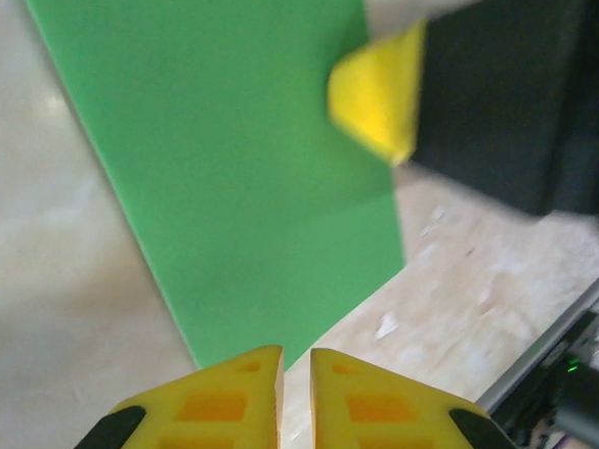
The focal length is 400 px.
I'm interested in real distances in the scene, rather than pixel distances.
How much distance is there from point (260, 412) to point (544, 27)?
9.3cm

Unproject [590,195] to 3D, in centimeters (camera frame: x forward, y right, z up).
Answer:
(9.6, 6.9, 0.7)

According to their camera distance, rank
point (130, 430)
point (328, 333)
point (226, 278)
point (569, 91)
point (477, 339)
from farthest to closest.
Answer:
1. point (477, 339)
2. point (328, 333)
3. point (226, 278)
4. point (569, 91)
5. point (130, 430)

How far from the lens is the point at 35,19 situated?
7.9cm

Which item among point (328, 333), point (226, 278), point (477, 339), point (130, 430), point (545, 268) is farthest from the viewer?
point (545, 268)

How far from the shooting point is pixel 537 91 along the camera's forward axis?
3.46 inches

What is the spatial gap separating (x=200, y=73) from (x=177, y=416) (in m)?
0.080

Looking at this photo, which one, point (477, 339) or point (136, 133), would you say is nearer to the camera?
point (136, 133)

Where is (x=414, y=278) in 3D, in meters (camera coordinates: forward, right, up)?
(0.187, 0.053, -0.025)

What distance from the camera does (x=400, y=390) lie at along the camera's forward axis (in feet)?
0.235

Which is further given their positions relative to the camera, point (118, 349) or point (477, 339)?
point (477, 339)

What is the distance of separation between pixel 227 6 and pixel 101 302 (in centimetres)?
8.2

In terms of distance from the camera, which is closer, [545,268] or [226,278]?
[226,278]

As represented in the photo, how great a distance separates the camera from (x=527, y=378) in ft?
1.039

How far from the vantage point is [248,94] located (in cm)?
11.3

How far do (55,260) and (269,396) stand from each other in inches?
2.34

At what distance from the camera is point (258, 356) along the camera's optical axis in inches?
3.31

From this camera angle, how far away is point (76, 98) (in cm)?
8.7

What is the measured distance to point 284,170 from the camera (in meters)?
0.127

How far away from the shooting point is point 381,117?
108 millimetres

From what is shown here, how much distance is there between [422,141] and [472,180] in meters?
0.016

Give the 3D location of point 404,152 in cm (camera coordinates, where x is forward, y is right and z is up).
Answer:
(10.5, 2.8, 1.9)

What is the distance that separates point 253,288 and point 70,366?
0.054 metres
